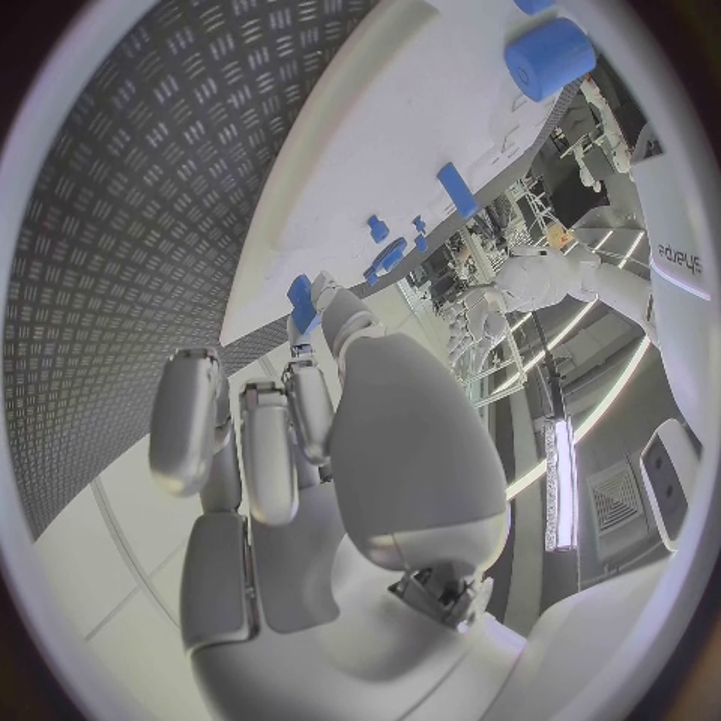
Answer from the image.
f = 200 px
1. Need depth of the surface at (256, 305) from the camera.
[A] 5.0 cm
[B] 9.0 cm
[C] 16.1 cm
C
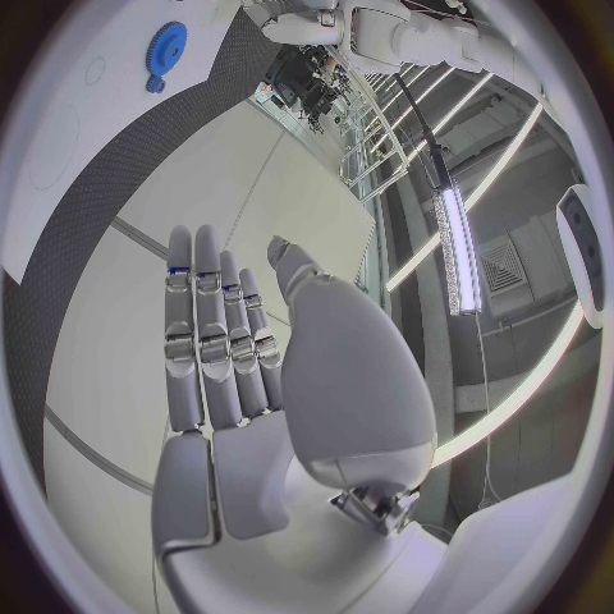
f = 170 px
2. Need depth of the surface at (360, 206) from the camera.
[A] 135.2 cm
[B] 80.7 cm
A
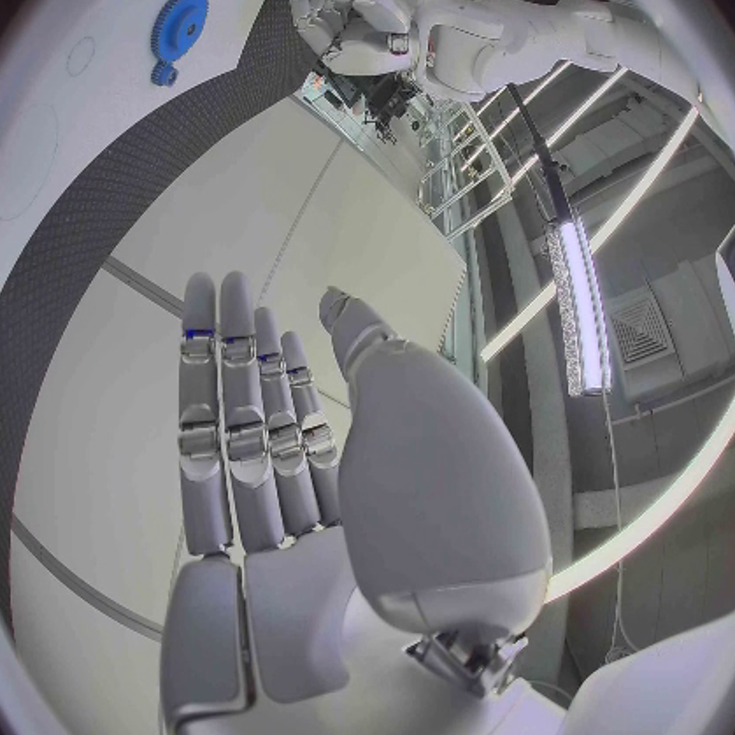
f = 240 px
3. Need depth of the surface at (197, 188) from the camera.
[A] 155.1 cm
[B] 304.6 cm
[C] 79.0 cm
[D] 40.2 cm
C
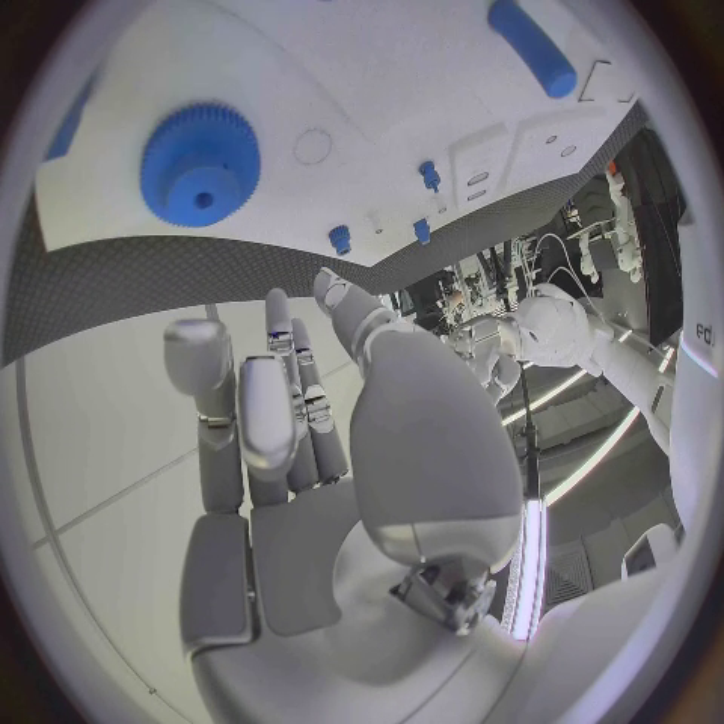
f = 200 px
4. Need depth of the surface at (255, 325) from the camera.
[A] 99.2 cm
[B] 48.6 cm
A
